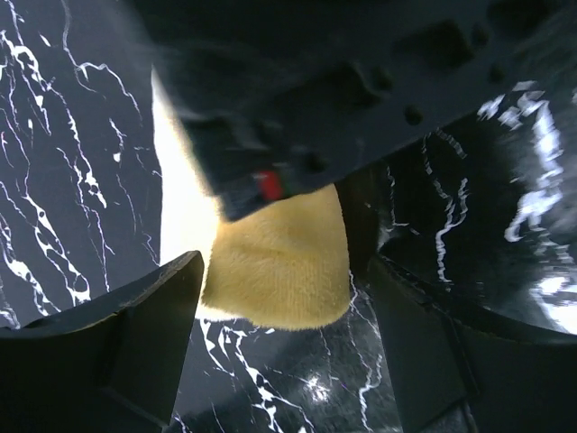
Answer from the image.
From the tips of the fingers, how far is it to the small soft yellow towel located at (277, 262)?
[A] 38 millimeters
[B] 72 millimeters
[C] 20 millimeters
[C] 20 millimeters

